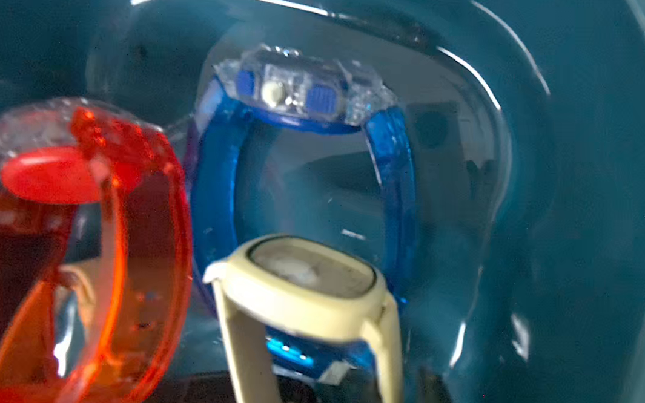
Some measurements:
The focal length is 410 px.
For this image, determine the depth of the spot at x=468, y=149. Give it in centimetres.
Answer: 11.4 centimetres
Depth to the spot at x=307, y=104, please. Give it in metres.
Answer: 0.089 metres
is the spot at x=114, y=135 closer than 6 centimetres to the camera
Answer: No
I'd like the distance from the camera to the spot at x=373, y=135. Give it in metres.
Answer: 0.096 metres
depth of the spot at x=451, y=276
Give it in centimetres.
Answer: 12.3 centimetres
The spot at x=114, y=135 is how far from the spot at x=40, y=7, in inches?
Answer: 1.6 inches
